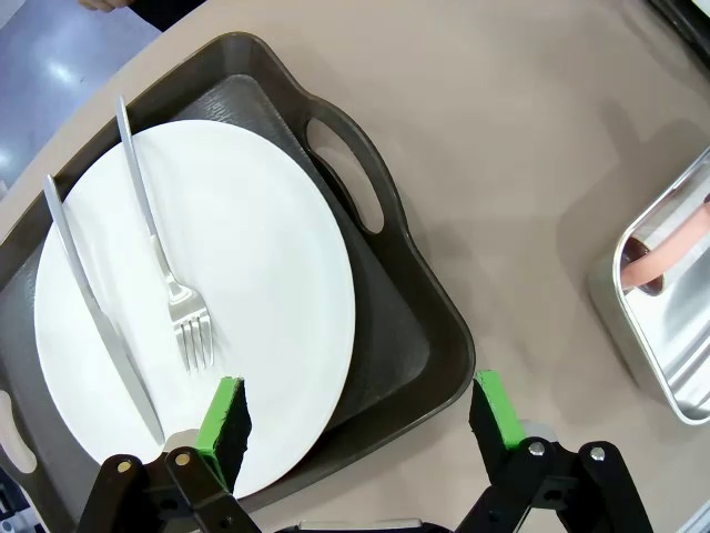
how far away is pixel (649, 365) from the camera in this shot It's about 6.7 in away.
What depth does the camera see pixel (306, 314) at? Somewhere near 8.9 in.
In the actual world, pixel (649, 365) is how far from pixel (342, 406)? I get 7.1 in.
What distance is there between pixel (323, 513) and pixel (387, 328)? 5.2 in or so.
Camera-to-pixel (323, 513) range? Maybe 9.1 in.
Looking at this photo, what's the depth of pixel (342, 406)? Estimated at 9.2 in.
